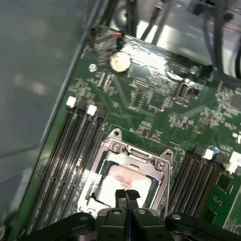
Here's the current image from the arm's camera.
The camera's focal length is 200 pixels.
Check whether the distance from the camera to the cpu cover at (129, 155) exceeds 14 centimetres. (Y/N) Y
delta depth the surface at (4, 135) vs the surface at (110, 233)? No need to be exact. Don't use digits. Four centimetres
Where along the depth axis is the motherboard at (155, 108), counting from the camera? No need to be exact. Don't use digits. Twenty centimetres
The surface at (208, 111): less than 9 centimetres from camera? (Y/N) N
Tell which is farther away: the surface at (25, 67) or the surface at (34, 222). The surface at (34, 222)
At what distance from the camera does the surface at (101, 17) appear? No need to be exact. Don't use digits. Twenty-one centimetres
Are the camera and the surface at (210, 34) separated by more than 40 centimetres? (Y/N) N
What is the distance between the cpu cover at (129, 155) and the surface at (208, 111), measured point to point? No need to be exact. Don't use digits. Nine centimetres
